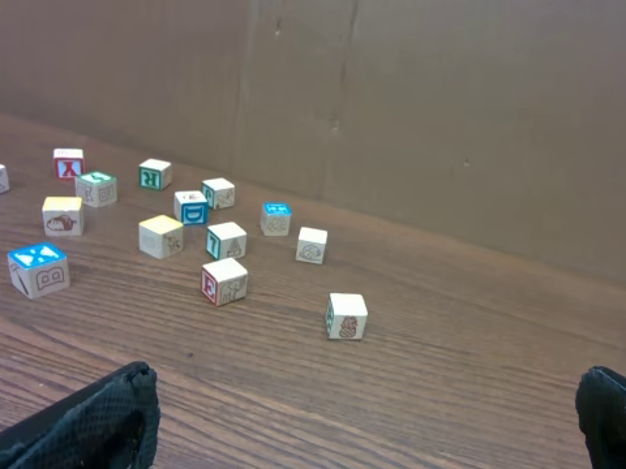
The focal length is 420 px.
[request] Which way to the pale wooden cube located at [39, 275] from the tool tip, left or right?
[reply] Left
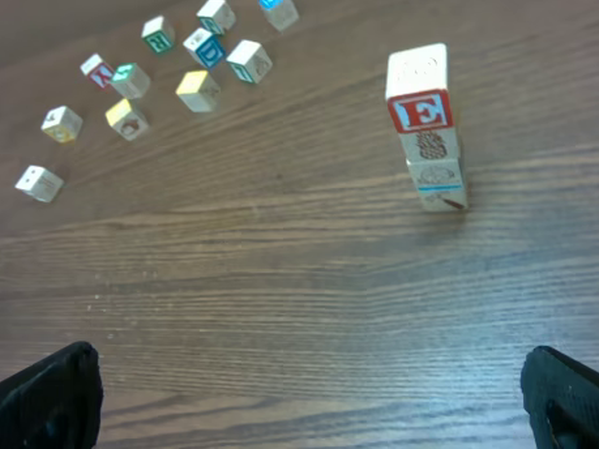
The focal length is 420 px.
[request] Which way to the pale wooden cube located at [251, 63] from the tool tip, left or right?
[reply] Left
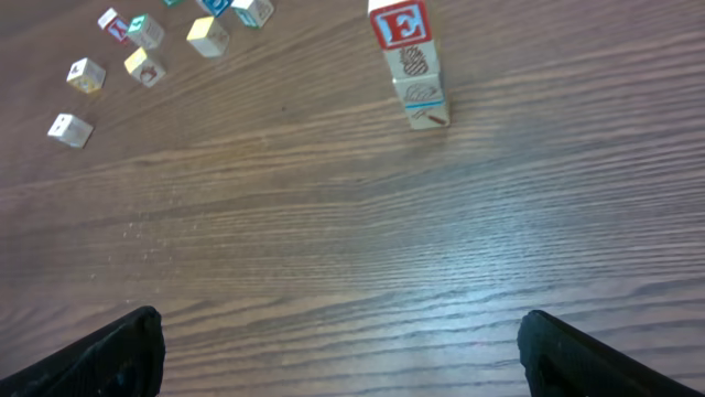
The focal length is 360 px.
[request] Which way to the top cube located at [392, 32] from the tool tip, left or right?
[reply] Right
